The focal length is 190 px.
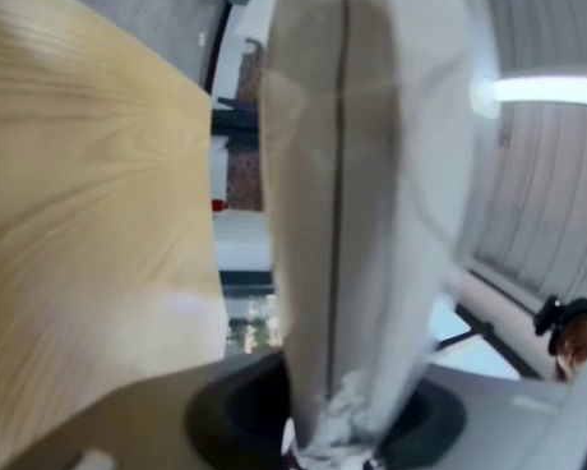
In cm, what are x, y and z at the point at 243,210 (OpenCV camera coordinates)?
(-64.7, -32.1, 245.9)

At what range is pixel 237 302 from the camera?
4.996 ft

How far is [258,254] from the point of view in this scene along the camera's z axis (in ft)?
4.860

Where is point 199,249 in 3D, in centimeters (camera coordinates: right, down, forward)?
(-17.8, 2.6, 35.1)

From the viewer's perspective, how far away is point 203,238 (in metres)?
0.376

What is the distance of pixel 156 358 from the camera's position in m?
0.158

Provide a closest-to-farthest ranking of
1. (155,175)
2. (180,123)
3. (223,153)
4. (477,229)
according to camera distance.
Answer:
(155,175), (180,123), (477,229), (223,153)

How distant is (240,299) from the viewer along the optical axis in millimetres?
1541

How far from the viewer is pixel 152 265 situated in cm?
18.1

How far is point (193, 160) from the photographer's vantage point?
0.296m

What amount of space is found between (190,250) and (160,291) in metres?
0.119

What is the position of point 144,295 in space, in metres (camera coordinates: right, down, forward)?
(-0.146, 0.055, 0.161)

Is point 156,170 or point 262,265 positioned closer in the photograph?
point 156,170

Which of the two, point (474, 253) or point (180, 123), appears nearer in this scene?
point (180, 123)

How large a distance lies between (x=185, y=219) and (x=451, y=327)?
6.092 ft

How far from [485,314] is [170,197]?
207.1 centimetres

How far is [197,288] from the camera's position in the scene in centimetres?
32.8

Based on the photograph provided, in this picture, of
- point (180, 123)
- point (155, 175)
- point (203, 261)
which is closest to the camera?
point (155, 175)

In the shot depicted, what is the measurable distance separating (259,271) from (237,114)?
5.223ft

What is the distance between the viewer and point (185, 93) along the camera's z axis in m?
0.226

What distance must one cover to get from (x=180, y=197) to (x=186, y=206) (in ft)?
0.090

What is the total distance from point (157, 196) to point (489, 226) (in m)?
2.312

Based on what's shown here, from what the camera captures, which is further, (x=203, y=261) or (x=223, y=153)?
(x=223, y=153)
